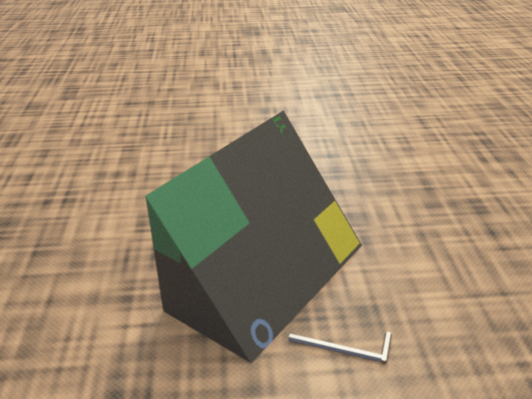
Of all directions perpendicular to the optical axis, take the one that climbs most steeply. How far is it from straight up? 34°
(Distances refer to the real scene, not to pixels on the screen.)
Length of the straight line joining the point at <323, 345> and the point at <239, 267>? 0.052 m
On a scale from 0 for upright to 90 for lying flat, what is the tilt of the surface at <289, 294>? 39°
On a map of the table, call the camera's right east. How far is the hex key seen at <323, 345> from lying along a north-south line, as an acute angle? 72°
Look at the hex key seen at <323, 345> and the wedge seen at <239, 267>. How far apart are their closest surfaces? 0.005 m
